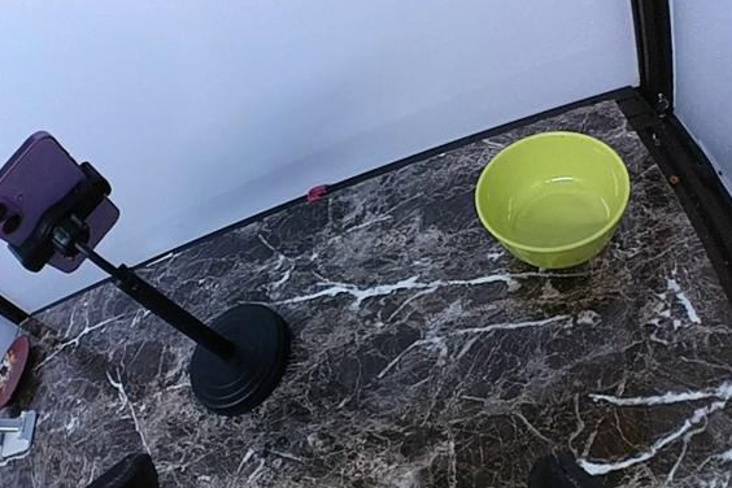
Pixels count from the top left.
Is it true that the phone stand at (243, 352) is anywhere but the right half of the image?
yes
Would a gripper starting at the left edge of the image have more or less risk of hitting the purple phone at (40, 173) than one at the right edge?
more
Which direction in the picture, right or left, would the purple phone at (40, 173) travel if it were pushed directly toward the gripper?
right
